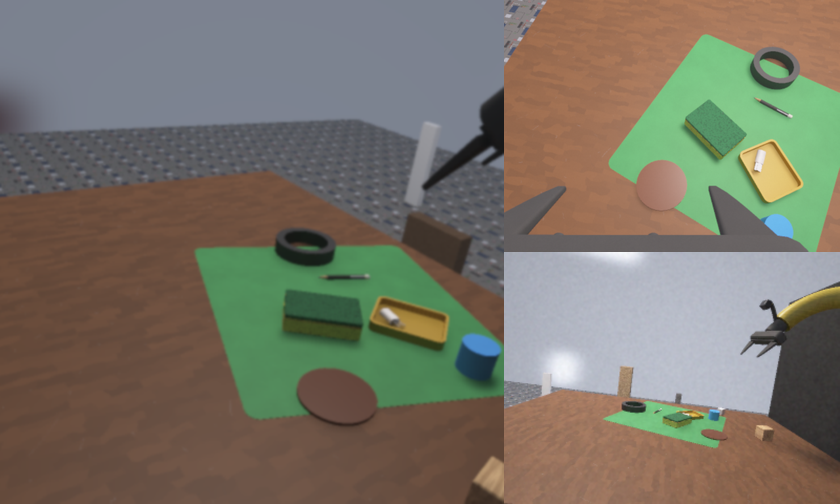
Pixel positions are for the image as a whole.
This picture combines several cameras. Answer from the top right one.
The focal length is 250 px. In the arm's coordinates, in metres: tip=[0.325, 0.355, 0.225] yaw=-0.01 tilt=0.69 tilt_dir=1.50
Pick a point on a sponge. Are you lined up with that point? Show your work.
Sponge: at (714, 129)
Going straight down, the gripper lands at: (652, 225)
Error right in the image ≈ 0.112 m
Error up in the image ≈ 0.168 m
Image right, in the arm's axes = (cos(yaw), sin(yaw)) = (cos(-0.01), sin(-0.01)) = (1.000, -0.010)
Image up, in the arm's axes = (-sin(yaw), cos(yaw)) = (0.010, 1.000)
Move = error right * image right + error up * image up = 0.112 * (1.000, -0.010) + 0.168 * (0.010, 1.000) = (0.114, 0.167) m
Goal = tip + move = (0.325, 0.355) + (0.114, 0.167) = (0.439, 0.522) m
Distance to move = sqrt(0.114^2 + 0.167^2) = 0.202 m
Lined up (within 0.02 m)? 0.202 >= 0.02, so no
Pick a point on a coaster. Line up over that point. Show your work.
Coaster: at (661, 185)
Going straight down, the gripper lands at: (652, 225)
Error right in the image ≈ 0.014 m
Error up in the image ≈ 0.066 m
Image right, in the arm's axes = (cos(yaw), sin(yaw)) = (cos(-0.01), sin(-0.01)) = (1.000, -0.010)
Image up, in the arm's axes = (-sin(yaw), cos(yaw)) = (0.010, 1.000)
Move = error right * image right + error up * image up = 0.014 * (1.000, -0.010) + 0.066 * (0.010, 1.000) = (0.015, 0.066) m
Goal = tip + move = (0.325, 0.355) + (0.015, 0.066) = (0.340, 0.421) m
Distance to move = sqrt(0.015^2 + 0.066^2) = 0.068 m
Lined up already (within 0.02 m)? 0.068 >= 0.02, so no
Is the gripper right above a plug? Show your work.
Plug: at (759, 160)
Going straight down, the gripper lands at: (652, 225)
Error right in the image ≈ 0.193 m
Error up in the image ≈ 0.113 m
Image right, in the arm's axes = (cos(yaw), sin(yaw)) = (cos(-0.01), sin(-0.01)) = (1.000, -0.010)
Image up, in the arm's axes = (-sin(yaw), cos(yaw)) = (0.010, 1.000)
Move = error right * image right + error up * image up = 0.193 * (1.000, -0.010) + 0.113 * (0.010, 1.000) = (0.194, 0.111) m
Goal = tip + move = (0.325, 0.355) + (0.194, 0.111) = (0.519, 0.466) m
Distance to move = sqrt(0.194^2 + 0.111^2) = 0.224 m
Lined up (within 0.02 m)? 0.224 >= 0.02, so no
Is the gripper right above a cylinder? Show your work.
Cylinder: at (779, 225)
Going straight down, the gripper lands at: (652, 225)
Error right in the image ≈ 0.198 m
Error up in the image ≈ 0.000 m
Image right, in the arm's axes = (cos(yaw), sin(yaw)) = (cos(-0.01), sin(-0.01)) = (1.000, -0.010)
Image up, in the arm's axes = (-sin(yaw), cos(yaw)) = (0.010, 1.000)
Move = error right * image right + error up * image up = 0.198 * (1.000, -0.010) + 0.000 * (0.010, 1.000) = (0.198, -0.002) m
Goal = tip + move = (0.325, 0.355) + (0.198, -0.002) = (0.523, 0.353) m
Distance to move = sqrt(0.198^2 + (-0.002)^2) = 0.198 m
Lined up (within 0.02 m)? 0.198 >= 0.02, so no
